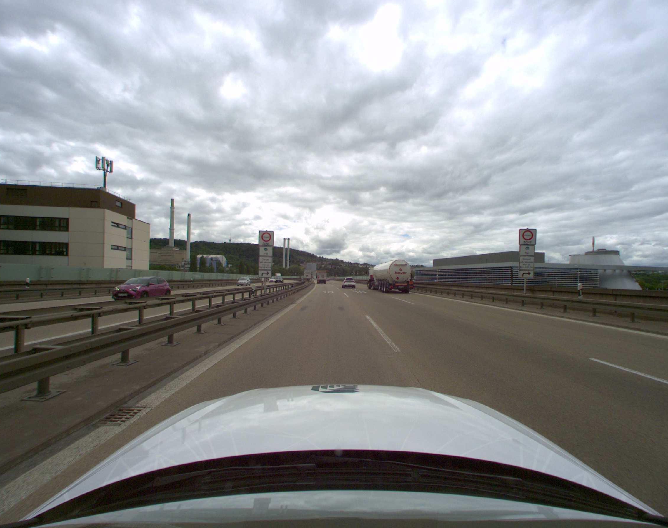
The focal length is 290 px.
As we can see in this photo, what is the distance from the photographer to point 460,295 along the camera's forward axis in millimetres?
23397

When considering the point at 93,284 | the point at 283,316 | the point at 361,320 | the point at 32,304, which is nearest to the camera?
the point at 361,320

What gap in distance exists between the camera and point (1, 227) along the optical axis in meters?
46.4

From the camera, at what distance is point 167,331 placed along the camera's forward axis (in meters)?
5.32

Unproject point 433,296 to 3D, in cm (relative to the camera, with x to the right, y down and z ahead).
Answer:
(823, 270, 2359)

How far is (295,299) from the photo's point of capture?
20352 millimetres

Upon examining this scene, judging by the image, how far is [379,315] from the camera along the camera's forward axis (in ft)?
39.1

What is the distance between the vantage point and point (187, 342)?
638 cm

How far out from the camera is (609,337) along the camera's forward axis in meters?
7.29

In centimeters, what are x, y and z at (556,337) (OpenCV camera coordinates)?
(572, 187, 733)

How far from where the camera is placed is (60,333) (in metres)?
6.73

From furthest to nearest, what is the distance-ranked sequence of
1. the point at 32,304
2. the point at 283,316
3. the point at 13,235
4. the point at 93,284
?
the point at 13,235
the point at 93,284
the point at 32,304
the point at 283,316

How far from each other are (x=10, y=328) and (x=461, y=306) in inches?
646

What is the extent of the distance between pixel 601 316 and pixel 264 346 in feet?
40.1

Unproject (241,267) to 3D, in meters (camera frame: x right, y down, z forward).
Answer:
(-5.11, 0.24, 15.74)

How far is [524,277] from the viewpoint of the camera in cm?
1533

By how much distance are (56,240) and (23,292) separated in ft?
138

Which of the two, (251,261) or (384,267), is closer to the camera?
(251,261)

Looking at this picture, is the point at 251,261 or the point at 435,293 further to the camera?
the point at 435,293

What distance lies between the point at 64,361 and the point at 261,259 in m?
12.9

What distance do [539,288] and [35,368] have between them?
1809cm

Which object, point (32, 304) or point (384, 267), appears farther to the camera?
point (384, 267)

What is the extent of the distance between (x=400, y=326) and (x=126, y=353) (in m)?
7.06
